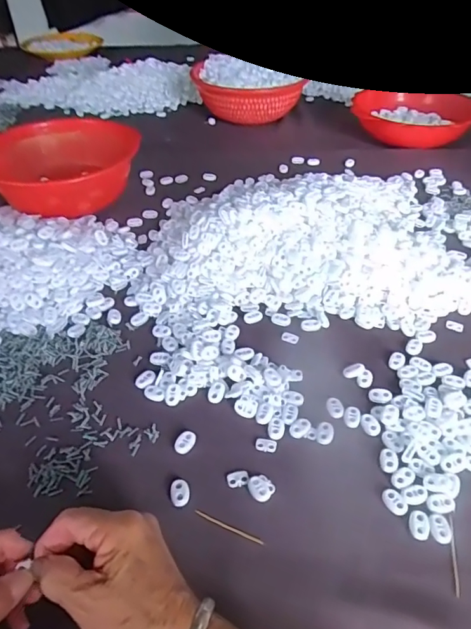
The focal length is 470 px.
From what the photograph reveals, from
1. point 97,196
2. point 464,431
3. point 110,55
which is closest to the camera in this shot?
point 464,431

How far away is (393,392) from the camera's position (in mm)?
471

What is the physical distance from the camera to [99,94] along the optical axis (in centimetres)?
114.3

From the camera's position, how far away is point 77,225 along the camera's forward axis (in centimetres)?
65.3

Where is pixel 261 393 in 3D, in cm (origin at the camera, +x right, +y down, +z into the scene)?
(2.6, 7.9, 47.1)

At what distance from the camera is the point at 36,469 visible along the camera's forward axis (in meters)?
0.41

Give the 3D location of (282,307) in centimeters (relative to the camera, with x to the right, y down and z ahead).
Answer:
(5.7, -0.9, 56.7)

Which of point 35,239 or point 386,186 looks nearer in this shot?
point 35,239

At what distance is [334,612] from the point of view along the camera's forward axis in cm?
33.2

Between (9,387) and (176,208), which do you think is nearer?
(9,387)

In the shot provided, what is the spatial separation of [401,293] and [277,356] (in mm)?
180

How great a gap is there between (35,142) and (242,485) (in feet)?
2.15

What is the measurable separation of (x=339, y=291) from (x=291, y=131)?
559 millimetres

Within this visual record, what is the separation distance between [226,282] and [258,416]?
0.627 ft

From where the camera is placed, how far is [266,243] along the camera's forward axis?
60.5 cm

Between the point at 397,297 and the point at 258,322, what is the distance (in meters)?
0.17

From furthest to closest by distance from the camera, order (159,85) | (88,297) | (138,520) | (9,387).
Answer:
(159,85), (88,297), (9,387), (138,520)

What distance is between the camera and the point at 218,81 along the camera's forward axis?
1.02 m

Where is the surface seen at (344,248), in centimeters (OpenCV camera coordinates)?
(13.7, -8.3, 59.2)

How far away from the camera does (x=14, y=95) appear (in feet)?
3.91

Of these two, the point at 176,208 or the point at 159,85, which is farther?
the point at 159,85

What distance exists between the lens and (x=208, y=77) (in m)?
1.03
